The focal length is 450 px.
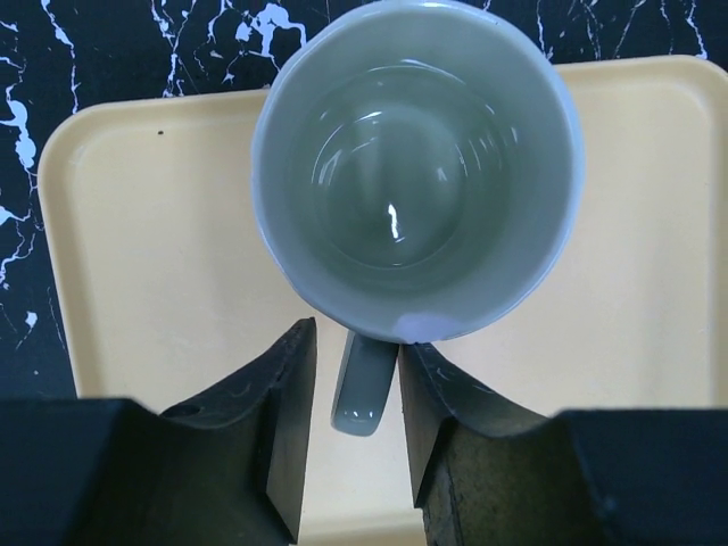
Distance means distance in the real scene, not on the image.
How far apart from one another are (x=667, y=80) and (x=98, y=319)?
27.9 centimetres

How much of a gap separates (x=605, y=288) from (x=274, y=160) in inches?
6.82

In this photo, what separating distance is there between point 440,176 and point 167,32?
5.57 inches

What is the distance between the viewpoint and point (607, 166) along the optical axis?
202 mm

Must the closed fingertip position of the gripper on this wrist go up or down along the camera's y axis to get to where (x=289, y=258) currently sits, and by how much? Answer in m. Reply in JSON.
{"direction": "up", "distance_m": 0.024}

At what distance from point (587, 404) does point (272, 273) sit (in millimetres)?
166

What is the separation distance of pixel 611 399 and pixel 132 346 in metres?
0.232

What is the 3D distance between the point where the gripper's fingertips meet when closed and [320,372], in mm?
70

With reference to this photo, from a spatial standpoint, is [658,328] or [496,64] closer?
[496,64]

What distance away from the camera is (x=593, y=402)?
21.8 centimetres

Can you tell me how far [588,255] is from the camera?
208mm

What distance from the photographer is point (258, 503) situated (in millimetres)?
70

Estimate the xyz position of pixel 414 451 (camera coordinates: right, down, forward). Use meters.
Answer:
(0.013, 0.046, 0.116)

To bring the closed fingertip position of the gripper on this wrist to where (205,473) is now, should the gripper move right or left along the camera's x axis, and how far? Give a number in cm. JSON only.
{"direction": "left", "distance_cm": 1.7}

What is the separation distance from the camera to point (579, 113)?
7.82 inches

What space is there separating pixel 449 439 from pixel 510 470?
26mm

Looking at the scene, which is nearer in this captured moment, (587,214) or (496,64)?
(496,64)

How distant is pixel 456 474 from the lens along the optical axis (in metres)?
0.070

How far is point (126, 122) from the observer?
0.190 m

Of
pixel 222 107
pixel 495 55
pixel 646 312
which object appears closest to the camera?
pixel 495 55

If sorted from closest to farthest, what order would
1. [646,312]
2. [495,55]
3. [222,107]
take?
[495,55] < [222,107] < [646,312]

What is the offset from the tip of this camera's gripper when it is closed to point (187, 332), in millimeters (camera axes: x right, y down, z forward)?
(-81, 7, 56)

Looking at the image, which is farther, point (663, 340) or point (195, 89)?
point (663, 340)

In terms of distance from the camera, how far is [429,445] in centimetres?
9.4

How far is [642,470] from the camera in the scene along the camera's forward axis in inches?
1.25

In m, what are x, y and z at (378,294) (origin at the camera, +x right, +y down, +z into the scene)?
(0.004, 0.005, 0.129)

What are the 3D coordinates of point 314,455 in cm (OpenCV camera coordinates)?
(-2.5, 8.7, 21.6)
